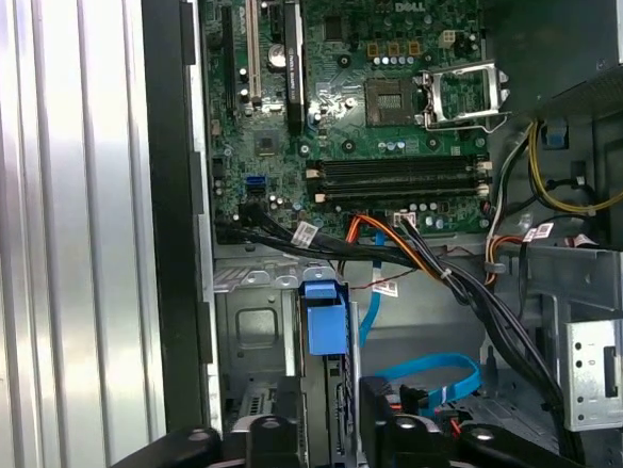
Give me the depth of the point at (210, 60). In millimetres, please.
Approximately 362 mm.
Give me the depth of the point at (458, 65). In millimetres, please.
Approximately 370 mm.
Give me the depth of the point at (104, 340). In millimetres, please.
Approximately 378 mm.
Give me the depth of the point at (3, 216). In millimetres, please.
Approximately 370 mm.
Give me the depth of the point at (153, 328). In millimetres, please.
Approximately 381 mm.
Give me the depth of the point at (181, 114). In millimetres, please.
Approximately 207 mm.
